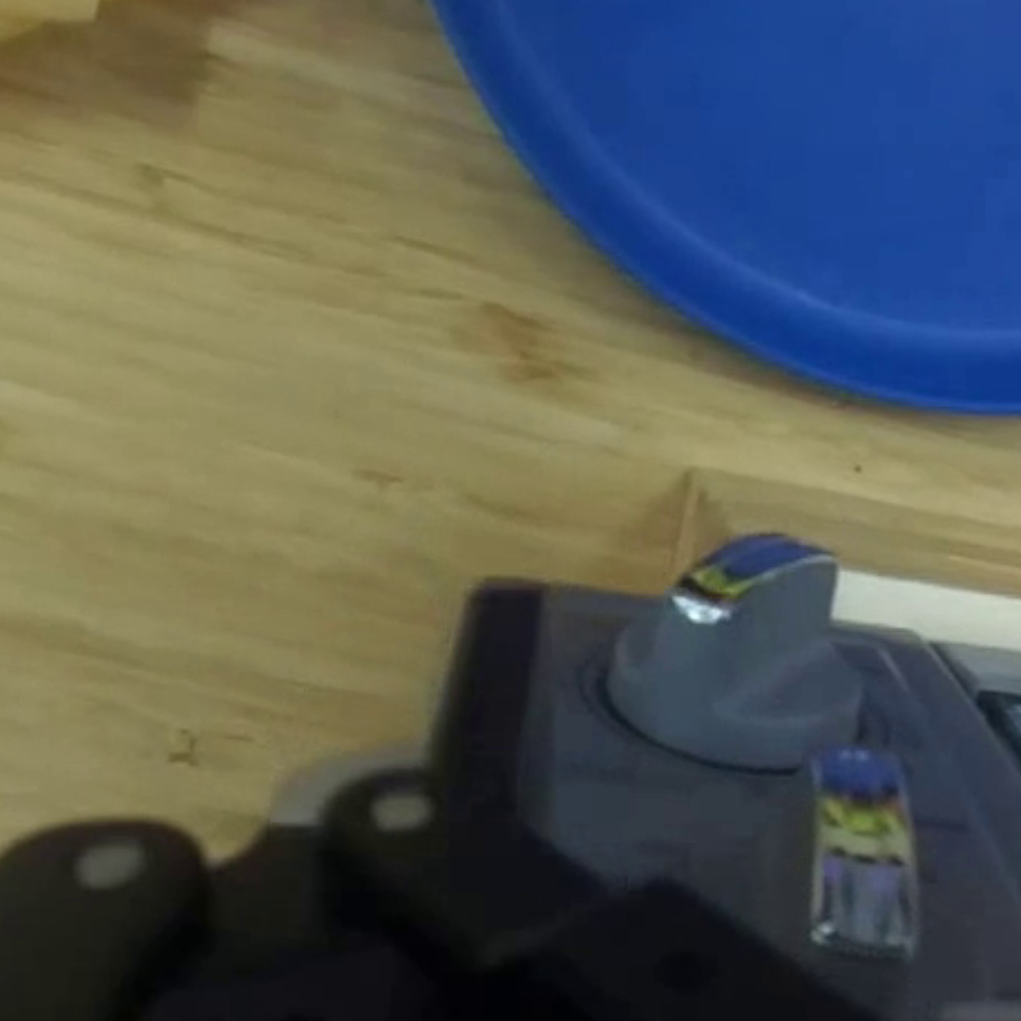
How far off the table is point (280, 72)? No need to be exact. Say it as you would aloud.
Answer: Zero centimetres
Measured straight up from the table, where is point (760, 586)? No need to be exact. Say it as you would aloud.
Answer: Twelve centimetres
